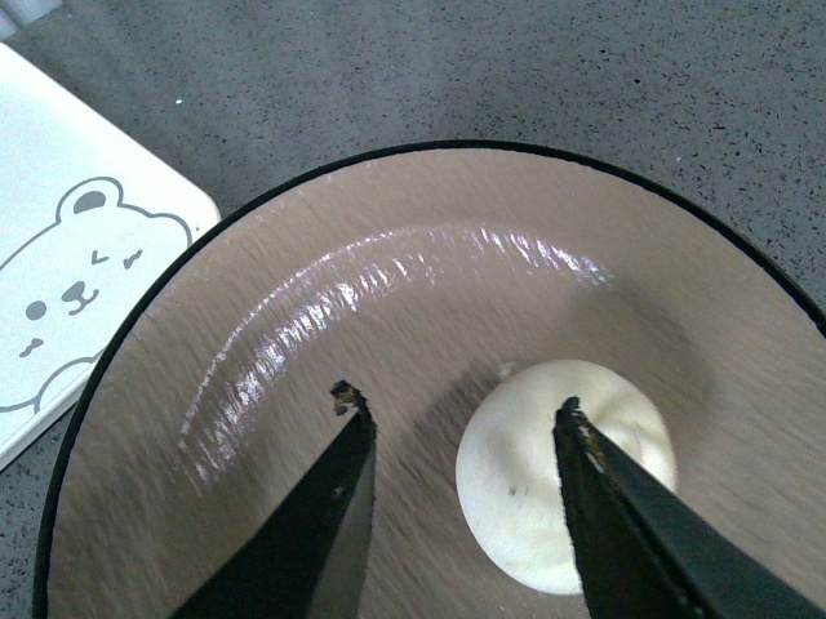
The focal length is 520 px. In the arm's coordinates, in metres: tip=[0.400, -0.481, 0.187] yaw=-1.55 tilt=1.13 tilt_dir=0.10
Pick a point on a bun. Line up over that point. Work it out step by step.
Bun: at (518, 495)
Where the gripper would land: (469, 487)
Offset right in the picture ≈ 0.012 m
Offset up in the picture ≈ -0.004 m
Picture right, in the arm's axes = (cos(yaw), sin(yaw)) = (cos(-1.55), sin(-1.55)) = (0.021, -1.000)
Picture up, in the arm's axes = (-sin(yaw), cos(yaw)) = (1.000, 0.021)
Move = offset right × picture right + offset up × picture up = 0.012 × (0.021, -1.000) + (-0.004) × (1.000, 0.021) = (-0.004, -0.012) m
Goal = tip + move = (0.400, -0.481) + (-0.004, -0.012) = (0.396, -0.493) m
Length of the move = √((-0.004)² + (-0.012)²) = 0.013 m
Lined up before the move (within 0.02 m)? 0.013 < 0.02, so yes
